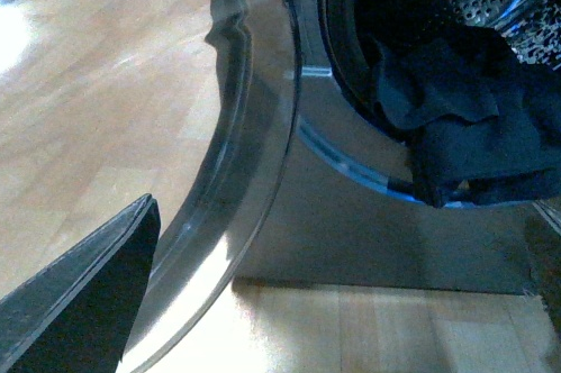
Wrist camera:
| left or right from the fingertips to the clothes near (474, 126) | right |
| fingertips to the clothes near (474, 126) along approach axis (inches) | 13.7 |
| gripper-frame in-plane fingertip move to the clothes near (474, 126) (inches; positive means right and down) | 7.4, 6.9 |
